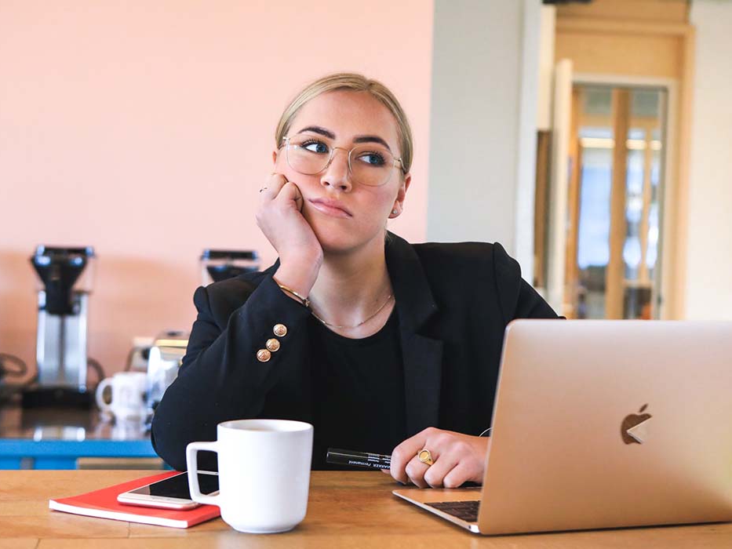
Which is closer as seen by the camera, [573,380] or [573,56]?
[573,380]

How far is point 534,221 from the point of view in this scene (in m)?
3.84

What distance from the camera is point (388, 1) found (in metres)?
2.49

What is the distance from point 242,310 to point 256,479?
0.41 meters

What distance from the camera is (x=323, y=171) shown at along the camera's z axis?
1355mm

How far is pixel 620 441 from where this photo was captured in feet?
2.73

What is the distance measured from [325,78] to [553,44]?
2738 millimetres

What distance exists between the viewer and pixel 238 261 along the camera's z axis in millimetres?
2400

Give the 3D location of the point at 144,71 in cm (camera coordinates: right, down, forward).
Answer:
(-60, -55, 244)

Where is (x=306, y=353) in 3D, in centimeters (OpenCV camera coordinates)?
(-9, 12, 137)

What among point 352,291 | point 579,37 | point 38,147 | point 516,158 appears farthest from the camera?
point 579,37

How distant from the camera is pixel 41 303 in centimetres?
228

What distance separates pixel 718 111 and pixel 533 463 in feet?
13.2

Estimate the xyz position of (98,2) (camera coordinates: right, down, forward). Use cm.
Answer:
(-71, -72, 242)

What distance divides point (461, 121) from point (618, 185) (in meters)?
1.81

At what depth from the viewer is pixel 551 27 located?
3.59 metres

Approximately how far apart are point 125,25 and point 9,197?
1.81 ft

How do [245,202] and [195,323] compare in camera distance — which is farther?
[245,202]

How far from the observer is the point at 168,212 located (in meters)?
2.46

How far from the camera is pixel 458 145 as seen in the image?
315 centimetres

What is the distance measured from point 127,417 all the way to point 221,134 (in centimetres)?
83

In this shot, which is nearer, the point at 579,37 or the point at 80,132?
the point at 80,132

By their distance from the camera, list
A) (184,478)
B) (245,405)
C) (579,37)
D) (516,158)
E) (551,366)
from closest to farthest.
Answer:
(551,366)
(184,478)
(245,405)
(516,158)
(579,37)
